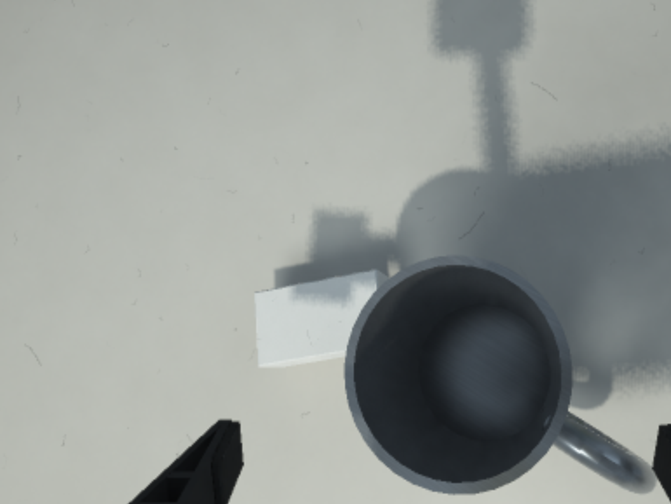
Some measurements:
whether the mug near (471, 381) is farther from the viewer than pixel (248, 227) no
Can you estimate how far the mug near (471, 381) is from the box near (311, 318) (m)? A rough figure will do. roughly 0.08 meters
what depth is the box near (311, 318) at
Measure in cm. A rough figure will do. roughly 27 centimeters
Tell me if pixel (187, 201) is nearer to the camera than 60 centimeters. yes
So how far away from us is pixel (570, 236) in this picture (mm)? roughly 260 millimeters
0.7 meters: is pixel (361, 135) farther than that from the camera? no
